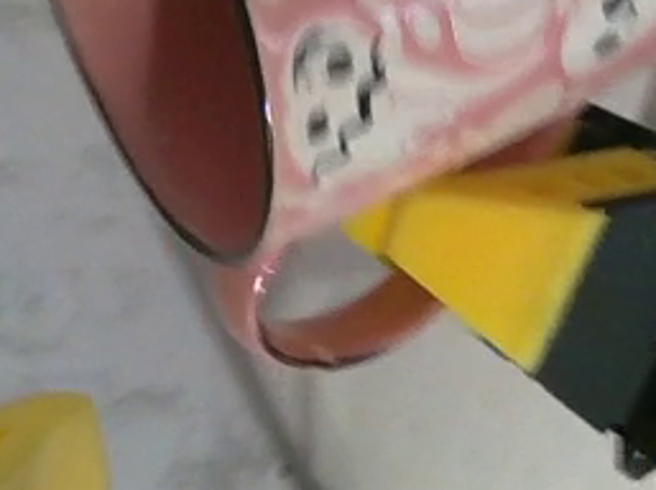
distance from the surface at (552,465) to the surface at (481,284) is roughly 0.65 metres
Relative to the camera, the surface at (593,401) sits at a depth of 0.21 metres.
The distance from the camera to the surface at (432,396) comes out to 0.82 metres.
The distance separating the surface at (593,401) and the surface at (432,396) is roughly 0.62 metres.
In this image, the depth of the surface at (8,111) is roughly 0.67 metres.
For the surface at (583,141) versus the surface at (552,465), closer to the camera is the surface at (583,141).
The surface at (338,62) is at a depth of 0.13 metres.
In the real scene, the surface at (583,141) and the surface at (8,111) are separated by 0.52 metres, point to point.
